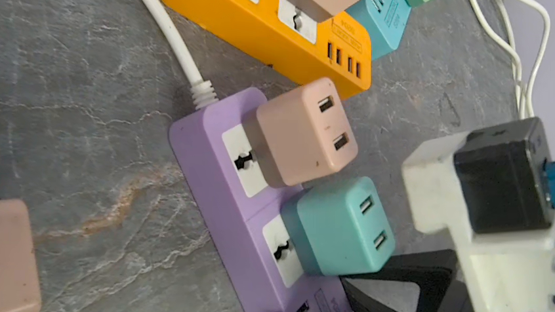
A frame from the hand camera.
(1) If a crop box centered on the teal plug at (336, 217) were slid until it was centered on the purple power strip, would it slide right or left?
Solution: Left
(2) Would it be false to say the teal plug is to the left of the purple power strip from the camera's view?
Solution: Yes
